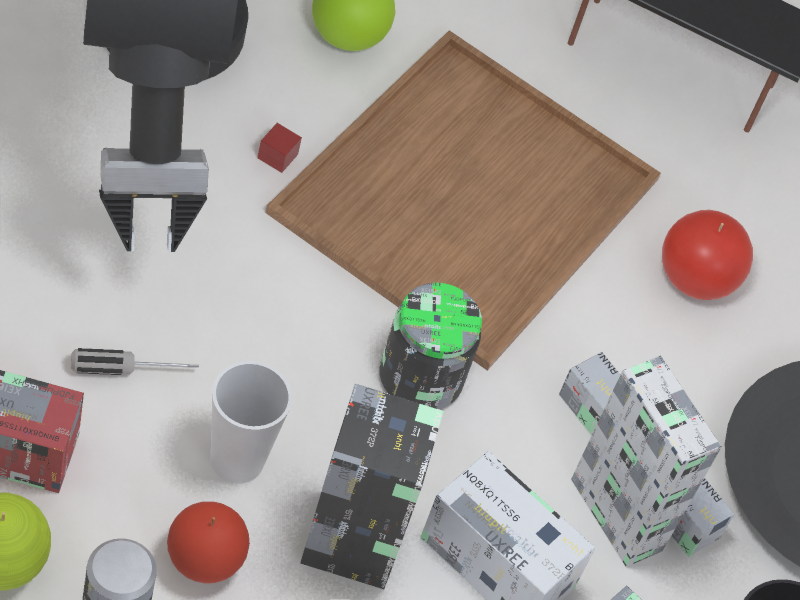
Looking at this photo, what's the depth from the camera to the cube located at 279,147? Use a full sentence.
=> Looking through the camera, the cube located at 279,147 is about 213 centimetres away.
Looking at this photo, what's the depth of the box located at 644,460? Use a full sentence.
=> Looking through the camera, the box located at 644,460 is about 188 centimetres away.
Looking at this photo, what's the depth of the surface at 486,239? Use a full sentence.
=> Looking through the camera, the surface at 486,239 is about 214 centimetres away.
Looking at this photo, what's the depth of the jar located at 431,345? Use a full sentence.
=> Looking through the camera, the jar located at 431,345 is about 195 centimetres away.
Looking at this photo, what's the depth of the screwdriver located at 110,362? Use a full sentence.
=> Looking through the camera, the screwdriver located at 110,362 is about 198 centimetres away.
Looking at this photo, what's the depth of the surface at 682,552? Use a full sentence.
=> Looking through the camera, the surface at 682,552 is about 199 centimetres away.
